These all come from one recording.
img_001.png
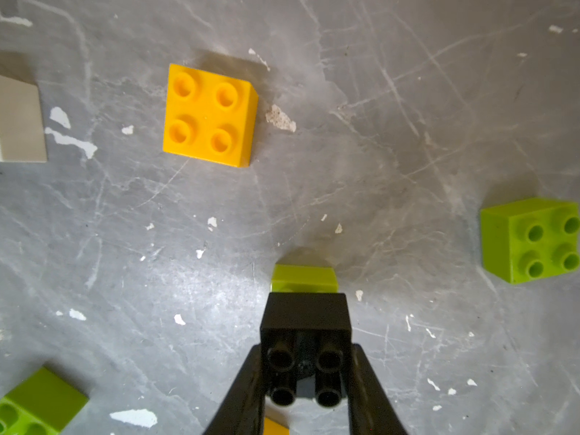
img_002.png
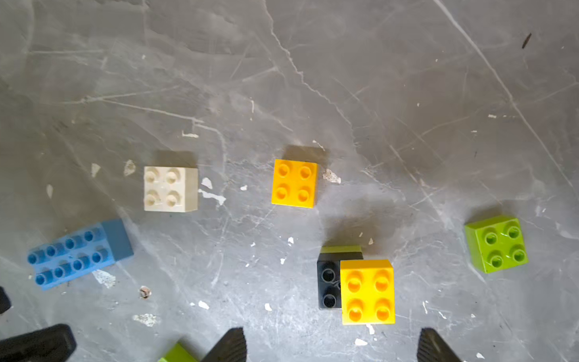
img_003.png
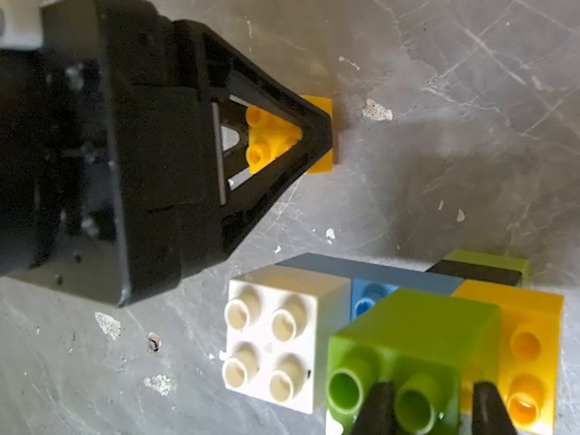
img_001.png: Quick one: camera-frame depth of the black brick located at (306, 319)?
Approx. 8.3 centimetres.

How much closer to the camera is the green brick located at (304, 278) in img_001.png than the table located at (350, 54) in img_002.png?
9.3 centimetres.

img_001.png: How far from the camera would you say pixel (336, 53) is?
Approx. 11.2 centimetres.

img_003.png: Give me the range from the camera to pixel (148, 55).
Approx. 12.6 centimetres.

